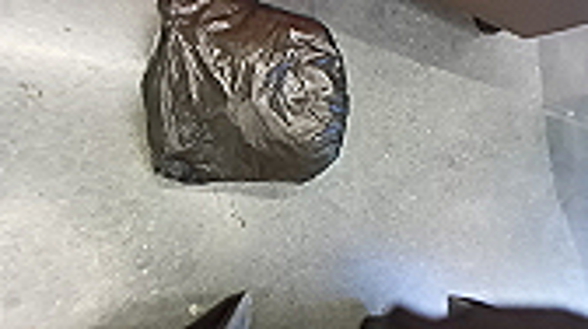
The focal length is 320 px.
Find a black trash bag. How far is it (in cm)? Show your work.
Location: (246, 85)
Endpoints: (145, 91), (344, 91)
Apparent span = 344 - 145 = 199 px
True span ≈ 28.9 cm
Distance = focal length * true span / apparent span = 320 * 28.9 / 199 = 46.5 cm
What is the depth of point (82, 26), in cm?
50.3
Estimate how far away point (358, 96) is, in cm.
79.1
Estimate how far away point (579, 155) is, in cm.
147.6
